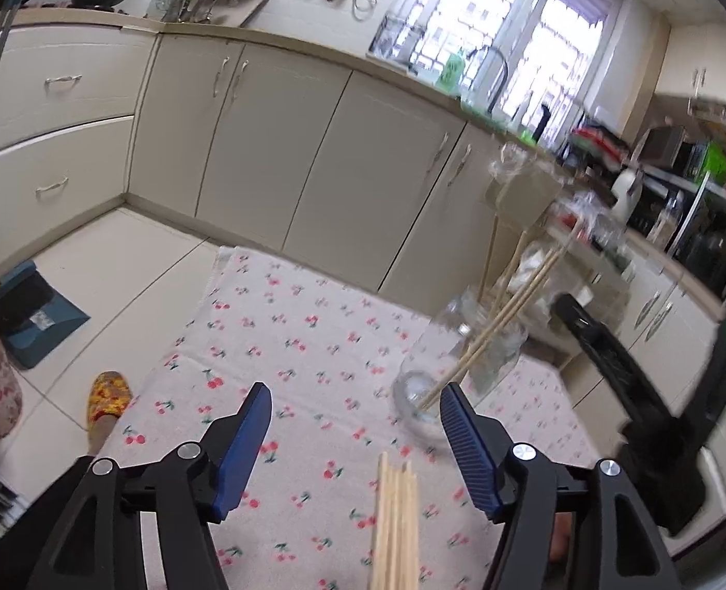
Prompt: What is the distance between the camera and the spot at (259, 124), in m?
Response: About 0.874 metres.

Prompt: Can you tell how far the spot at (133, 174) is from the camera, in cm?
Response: About 97.1 centimetres.

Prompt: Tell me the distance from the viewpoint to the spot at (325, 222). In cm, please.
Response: About 103.9 centimetres.

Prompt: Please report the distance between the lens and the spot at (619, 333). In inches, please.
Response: About 32.0 inches.

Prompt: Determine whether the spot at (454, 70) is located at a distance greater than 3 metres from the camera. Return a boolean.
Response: False

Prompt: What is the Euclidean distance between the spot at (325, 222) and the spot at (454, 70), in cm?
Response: About 97.8 centimetres.

